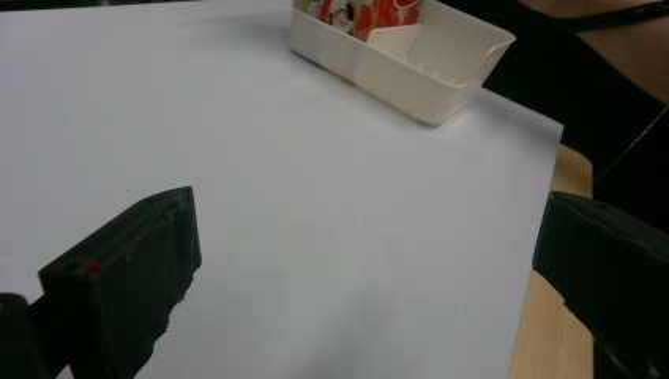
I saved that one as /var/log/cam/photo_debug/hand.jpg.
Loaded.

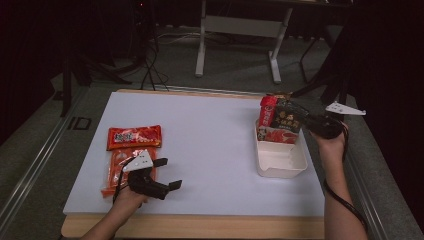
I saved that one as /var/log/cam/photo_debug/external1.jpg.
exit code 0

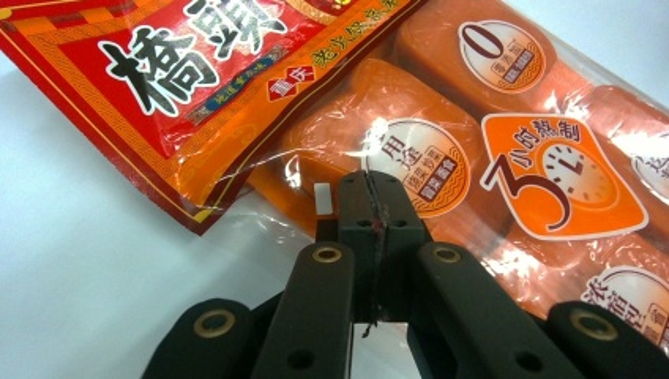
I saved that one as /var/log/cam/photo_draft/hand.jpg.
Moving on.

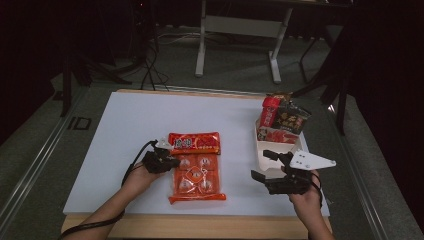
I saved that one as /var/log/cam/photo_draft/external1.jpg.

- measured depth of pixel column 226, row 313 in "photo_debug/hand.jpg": 0.16 m.
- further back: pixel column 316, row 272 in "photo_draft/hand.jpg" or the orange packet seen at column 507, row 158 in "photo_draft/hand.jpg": The orange packet seen at column 507, row 158 in "photo_draft/hand.jpg".
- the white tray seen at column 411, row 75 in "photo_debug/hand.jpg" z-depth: 0.34 m.
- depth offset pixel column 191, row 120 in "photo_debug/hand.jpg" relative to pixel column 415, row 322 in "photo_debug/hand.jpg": 0.08 m.
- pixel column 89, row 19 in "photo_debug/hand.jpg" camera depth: 0.35 m.
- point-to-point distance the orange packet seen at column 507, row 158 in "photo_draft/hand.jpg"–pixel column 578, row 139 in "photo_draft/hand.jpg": 0.03 m.
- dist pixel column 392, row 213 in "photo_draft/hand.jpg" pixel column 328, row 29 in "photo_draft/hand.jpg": 0.09 m.
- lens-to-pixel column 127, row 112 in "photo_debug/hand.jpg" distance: 0.26 m.
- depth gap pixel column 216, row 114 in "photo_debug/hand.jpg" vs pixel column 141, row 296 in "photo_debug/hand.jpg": 0.22 m.
